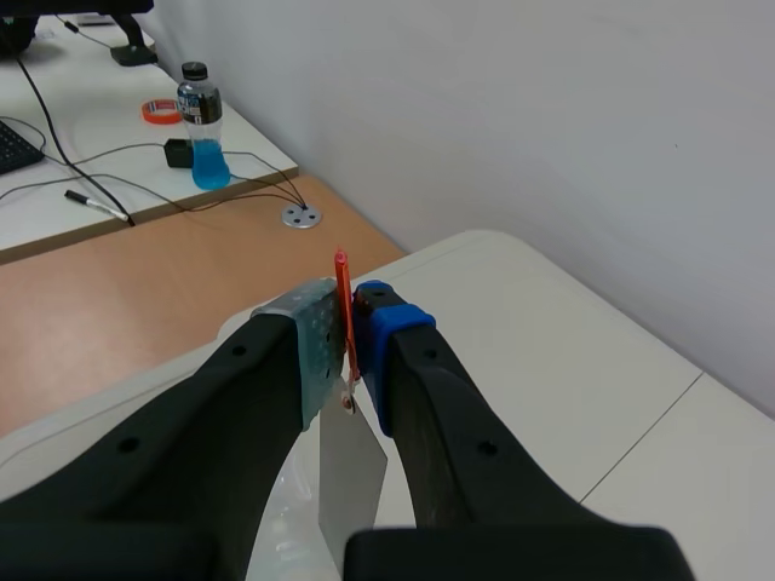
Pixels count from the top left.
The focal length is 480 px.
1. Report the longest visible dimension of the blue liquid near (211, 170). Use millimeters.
92 millimeters
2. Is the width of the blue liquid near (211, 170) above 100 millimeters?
No
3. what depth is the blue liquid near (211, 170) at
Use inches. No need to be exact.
35 inches
